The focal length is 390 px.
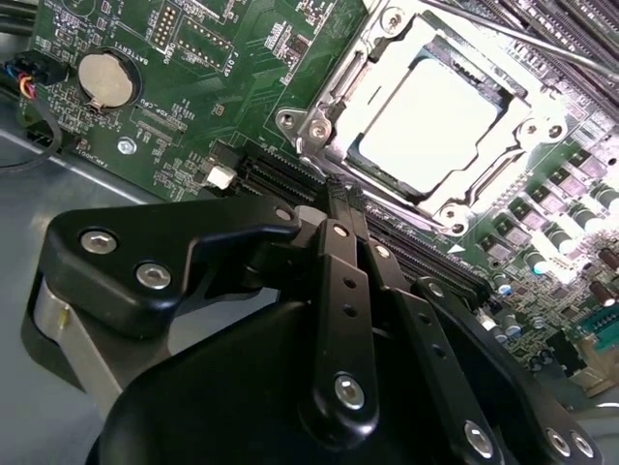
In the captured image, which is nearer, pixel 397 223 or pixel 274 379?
pixel 274 379

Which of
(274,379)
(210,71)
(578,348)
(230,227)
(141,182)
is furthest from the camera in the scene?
(578,348)

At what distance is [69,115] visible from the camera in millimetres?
157

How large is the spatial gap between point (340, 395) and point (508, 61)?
137 millimetres

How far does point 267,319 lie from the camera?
0.080m

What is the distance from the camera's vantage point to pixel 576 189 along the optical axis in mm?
161

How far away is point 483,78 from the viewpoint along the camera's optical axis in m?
0.142

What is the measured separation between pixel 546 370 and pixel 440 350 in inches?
7.50

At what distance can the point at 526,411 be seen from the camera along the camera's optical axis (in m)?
0.081

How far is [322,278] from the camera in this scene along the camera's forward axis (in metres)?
0.090

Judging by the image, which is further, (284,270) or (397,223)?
(397,223)

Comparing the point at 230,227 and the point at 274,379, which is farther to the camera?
the point at 230,227

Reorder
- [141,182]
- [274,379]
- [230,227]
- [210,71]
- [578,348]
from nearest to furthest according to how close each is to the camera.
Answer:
[274,379] < [230,227] < [210,71] < [141,182] < [578,348]

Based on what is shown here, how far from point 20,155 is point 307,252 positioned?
129 mm

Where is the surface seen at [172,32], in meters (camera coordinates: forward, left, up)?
(0.139, 0.049, 0.072)

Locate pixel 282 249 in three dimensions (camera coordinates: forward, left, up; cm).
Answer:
(10.7, 0.7, -0.5)

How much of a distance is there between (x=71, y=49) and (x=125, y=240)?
0.111 metres

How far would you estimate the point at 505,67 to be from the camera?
0.461 feet

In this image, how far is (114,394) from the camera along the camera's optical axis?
62 mm

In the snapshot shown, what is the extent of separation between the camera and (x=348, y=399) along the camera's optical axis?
0.061 meters

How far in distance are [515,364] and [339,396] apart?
6.1 cm

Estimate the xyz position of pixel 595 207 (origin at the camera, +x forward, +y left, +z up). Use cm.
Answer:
(17.2, -13.1, 1.0)

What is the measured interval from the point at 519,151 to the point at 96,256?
156 mm
